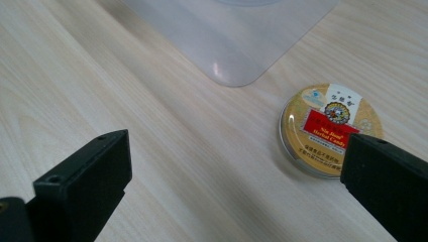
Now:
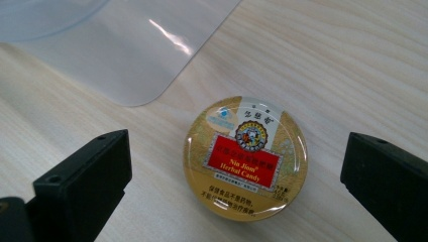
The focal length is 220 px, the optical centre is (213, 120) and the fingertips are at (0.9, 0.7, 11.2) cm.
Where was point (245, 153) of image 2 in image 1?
[333, 125]
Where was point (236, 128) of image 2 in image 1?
[325, 106]
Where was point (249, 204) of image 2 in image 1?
[337, 162]
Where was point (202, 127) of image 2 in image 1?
[298, 102]
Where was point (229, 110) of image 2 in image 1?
[319, 92]
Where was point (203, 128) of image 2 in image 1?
[299, 102]
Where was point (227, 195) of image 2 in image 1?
[319, 153]
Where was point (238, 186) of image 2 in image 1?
[327, 147]
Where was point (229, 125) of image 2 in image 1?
[320, 103]
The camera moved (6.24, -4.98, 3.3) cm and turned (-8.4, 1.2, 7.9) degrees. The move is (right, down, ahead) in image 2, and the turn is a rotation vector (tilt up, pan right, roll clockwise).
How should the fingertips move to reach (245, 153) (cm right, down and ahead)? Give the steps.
In image 1: (333, 125)
Lens distortion: small
Without the rotation = (333, 125) rotated by (8.4, -1.2, -7.9) degrees = (326, 76)
Parallax in x = 326 − 245 = 81 px
Pixels from centre = 326 − 213 = 113 px
Depth = (focal length × move right − pixels from centre × move ahead) / parallax = (220 × 6.24 − 113 × 3.3) / 81 = (1372.8 − 372.9) / 81 = 999.9 / 81 = 12.3 cm
Right of the camera = (x − centre x) × depth / focal length = (245 − 213) × 12.3 / 220 = 1.8 cm
Down from the camera = (y − centre y) × depth / focal length = (153 − 120) × 12.3 / 220 = 1.8 cm
From the fingertips = (right, down, depth) − fingertips = (1.8, 1.8, 12.3) − (0.9, 0.7, 11.2) = (0.9, 1.1, 1.1) cm
Between the fingers? maybe
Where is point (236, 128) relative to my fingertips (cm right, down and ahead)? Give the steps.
In image 1: (325, 106)
Lens distortion: small
Without the rotation = (325, 106) rotated by (8.4, -1.2, -7.9) degrees = (317, 58)
Parallax in x = 317 − 236 = 81 px
Pixels from centre = 317 − 213 = 104 px
Depth = (focal length × move right − pixels from centre × move ahead) / parallax = (220 × 6.24 − 104 × 3.3) / 81 = (1372.8 − 343.2) / 81 = 1029.6 / 81 = 12.7 cm
Right of the camera = (x − centre x) × depth / focal length = (236 − 213) × 12.7 / 220 = 1.3 cm
Down from the camera = (y − centre y) × depth / focal length = (128 − 120) × 12.7 / 220 = 0.5 cm
From the fingertips = (right, down, depth) − fingertips = (1.3, 0.5, 12.7) − (0.9, 0.7, 11.2) = (0.4, -0.2, 1.5) cm
Between the fingers? maybe
